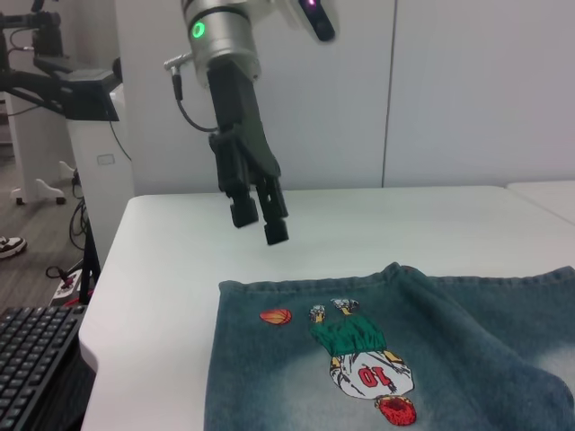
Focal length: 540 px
> Can you tell if the black keyboard near (31, 360) is more than 40 cm away from the camera?
A) Yes
B) No
A
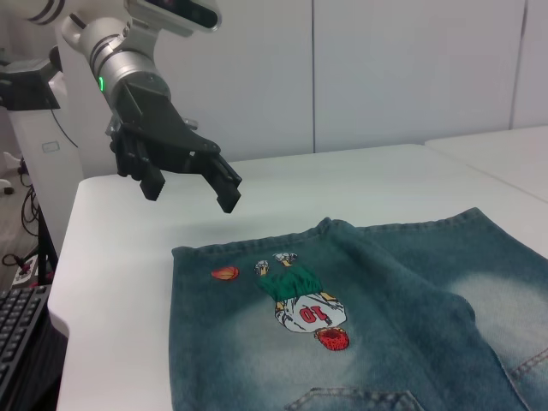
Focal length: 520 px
> Can you tell if the keyboard near (21, 343) is more than 30 cm away from the camera?
A) No
B) Yes
B
